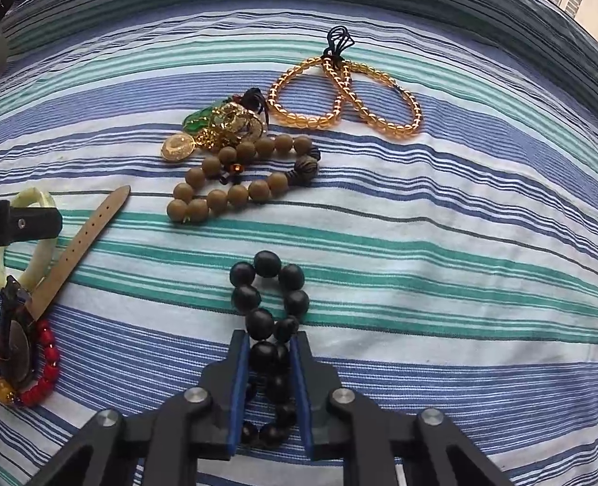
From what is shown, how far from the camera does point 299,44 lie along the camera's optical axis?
230 millimetres

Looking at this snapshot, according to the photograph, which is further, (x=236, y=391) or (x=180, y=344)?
(x=180, y=344)

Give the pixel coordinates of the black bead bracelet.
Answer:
(269, 313)

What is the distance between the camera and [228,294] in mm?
147

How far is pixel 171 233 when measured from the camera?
0.512 ft

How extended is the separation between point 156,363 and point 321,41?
0.295 meters

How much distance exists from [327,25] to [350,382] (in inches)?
12.70

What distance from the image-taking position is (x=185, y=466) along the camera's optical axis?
4.8cm

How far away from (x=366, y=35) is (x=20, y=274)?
379 millimetres

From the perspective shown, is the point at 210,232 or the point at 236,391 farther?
the point at 210,232

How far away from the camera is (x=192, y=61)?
0.707 ft

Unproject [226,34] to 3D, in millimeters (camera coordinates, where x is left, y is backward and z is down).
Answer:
(66, -234, -211)

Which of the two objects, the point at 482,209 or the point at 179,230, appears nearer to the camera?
the point at 179,230

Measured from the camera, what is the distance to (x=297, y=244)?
0.159 m

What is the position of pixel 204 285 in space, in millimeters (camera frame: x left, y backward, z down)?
(49, -147, 22)

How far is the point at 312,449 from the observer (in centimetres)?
6.5

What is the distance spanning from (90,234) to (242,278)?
10.4 centimetres

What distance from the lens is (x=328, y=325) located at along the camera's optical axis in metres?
0.144
